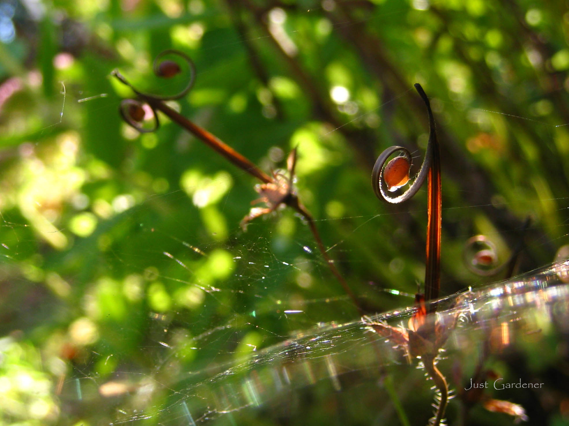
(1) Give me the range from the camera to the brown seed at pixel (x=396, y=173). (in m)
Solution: 0.046 meters
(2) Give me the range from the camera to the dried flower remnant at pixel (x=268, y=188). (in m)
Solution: 0.054 meters
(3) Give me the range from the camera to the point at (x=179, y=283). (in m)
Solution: 0.058 meters
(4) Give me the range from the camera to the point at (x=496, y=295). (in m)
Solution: 0.050 meters
